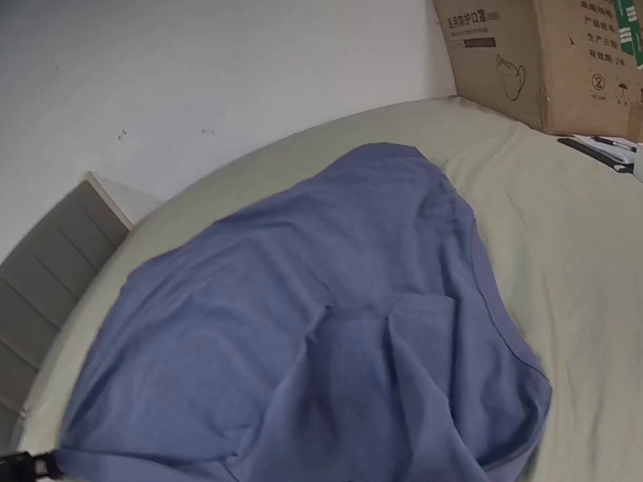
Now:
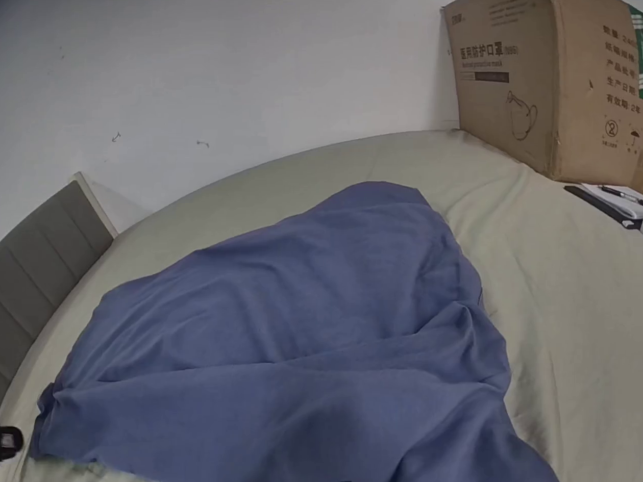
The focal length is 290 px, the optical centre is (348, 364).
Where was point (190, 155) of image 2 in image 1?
[196, 143]
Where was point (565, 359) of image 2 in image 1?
[557, 273]
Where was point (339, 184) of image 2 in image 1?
[343, 152]
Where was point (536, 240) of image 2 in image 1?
[528, 183]
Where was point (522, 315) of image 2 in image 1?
[514, 241]
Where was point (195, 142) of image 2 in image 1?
[200, 130]
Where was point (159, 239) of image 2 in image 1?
[177, 221]
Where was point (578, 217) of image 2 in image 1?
[570, 163]
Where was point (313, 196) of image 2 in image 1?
[321, 164]
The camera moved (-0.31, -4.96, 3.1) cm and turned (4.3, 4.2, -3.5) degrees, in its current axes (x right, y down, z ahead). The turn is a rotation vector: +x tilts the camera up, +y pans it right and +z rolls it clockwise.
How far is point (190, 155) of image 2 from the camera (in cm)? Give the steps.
Same point in image 1: (196, 143)
Lens distortion: too large to triangulate
Depth by eye ≈ 79.6 cm
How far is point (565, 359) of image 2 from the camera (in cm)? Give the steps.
Same point in image 1: (557, 273)
Lens distortion: too large to triangulate
Depth by eye ≈ 19.2 cm
